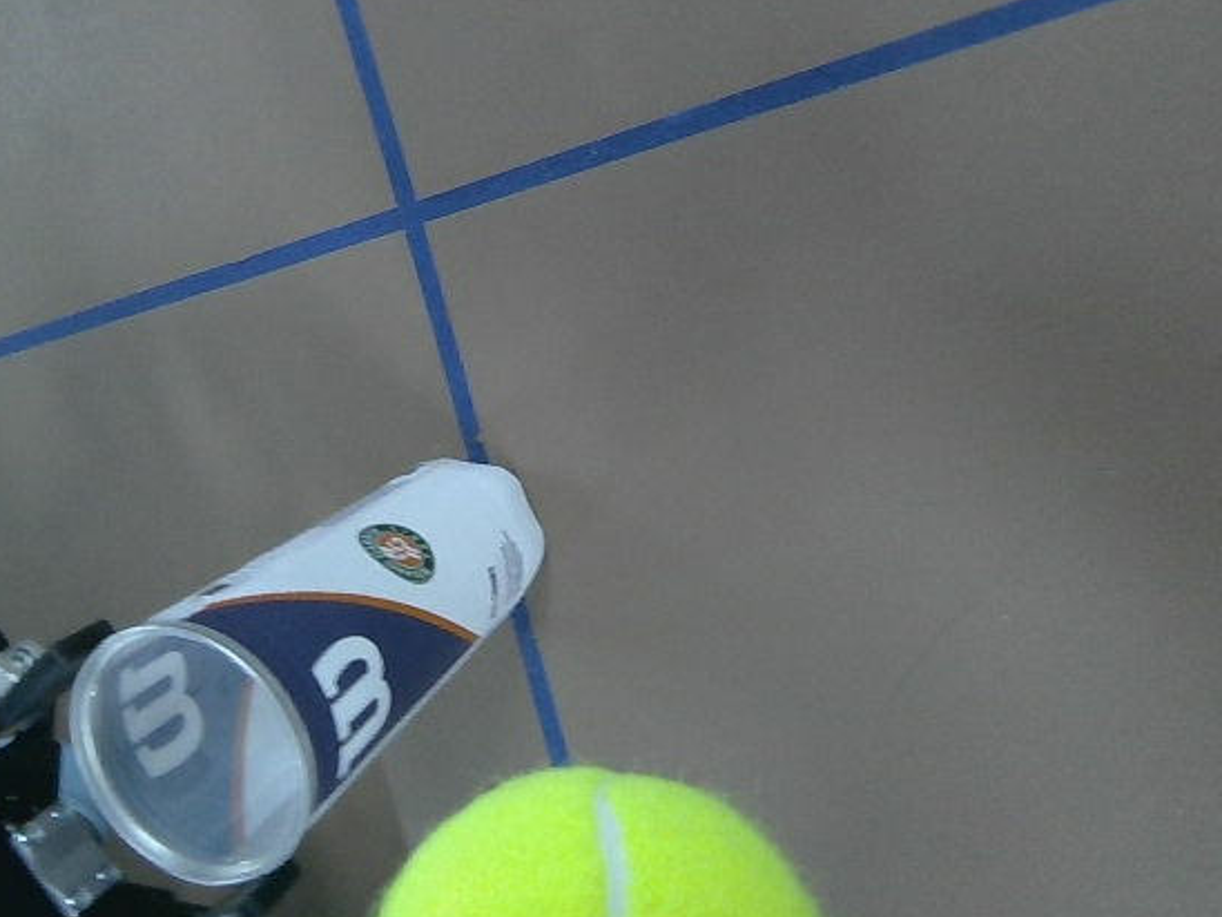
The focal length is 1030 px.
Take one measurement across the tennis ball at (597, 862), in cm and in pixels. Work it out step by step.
True size ≈ 5.5 cm
Edge pixels: (409, 862), (786, 862)
Size in pixels = 786 - 409 = 377 px
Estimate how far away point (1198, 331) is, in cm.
35.0
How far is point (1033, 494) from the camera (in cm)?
38.0
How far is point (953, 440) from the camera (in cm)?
38.7
